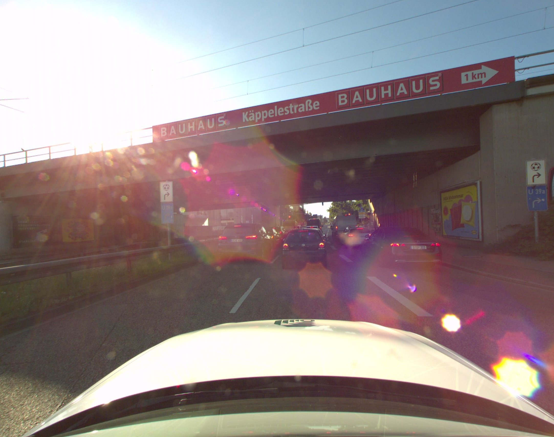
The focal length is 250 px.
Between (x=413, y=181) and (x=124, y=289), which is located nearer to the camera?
(x=124, y=289)

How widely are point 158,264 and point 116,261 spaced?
2.20 meters

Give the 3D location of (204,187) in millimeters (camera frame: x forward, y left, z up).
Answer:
(21406, 6047, 2517)

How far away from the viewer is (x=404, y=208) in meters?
21.8

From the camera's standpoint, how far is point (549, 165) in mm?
9191

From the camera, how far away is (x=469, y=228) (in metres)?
11.6

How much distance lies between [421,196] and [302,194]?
13626 millimetres

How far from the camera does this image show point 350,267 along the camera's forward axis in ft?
28.9

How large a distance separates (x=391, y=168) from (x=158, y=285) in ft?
50.0

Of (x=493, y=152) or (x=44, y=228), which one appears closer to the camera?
(x=493, y=152)

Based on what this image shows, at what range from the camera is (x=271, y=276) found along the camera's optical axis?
25.0 feet

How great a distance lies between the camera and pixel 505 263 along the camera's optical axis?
7.48 meters

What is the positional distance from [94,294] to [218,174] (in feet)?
38.4

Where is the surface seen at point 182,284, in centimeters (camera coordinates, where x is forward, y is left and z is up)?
(699, 257, -180)

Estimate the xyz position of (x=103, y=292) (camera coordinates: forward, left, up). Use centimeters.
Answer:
(585, 391, -167)

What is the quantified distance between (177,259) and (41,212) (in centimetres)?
2390

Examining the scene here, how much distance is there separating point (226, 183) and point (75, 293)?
14641 millimetres

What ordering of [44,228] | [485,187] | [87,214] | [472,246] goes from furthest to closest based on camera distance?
[87,214] > [44,228] > [472,246] > [485,187]

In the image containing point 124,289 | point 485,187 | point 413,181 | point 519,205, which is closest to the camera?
point 124,289

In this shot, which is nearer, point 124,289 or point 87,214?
point 124,289

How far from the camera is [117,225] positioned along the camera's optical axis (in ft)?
113

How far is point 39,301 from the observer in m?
4.91

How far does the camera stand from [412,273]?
7.34 metres
